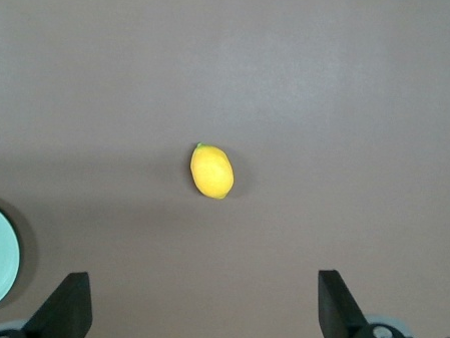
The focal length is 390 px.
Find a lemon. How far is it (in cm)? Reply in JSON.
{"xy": [210, 171], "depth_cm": 57.6}
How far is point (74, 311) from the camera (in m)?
0.133
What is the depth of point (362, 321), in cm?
11.5
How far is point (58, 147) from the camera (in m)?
0.615
